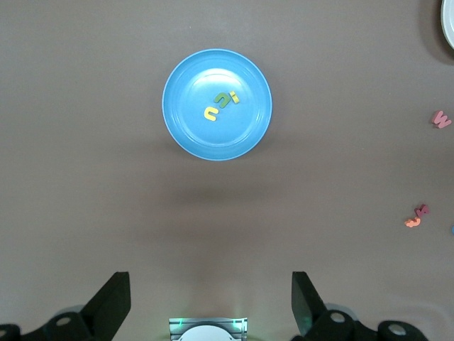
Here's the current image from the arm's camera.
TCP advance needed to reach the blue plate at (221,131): 0.371 m.
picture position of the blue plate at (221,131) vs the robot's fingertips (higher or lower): Higher.
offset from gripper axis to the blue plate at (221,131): 0.005 m left; 0.111 m up.
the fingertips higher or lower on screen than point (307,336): Higher.
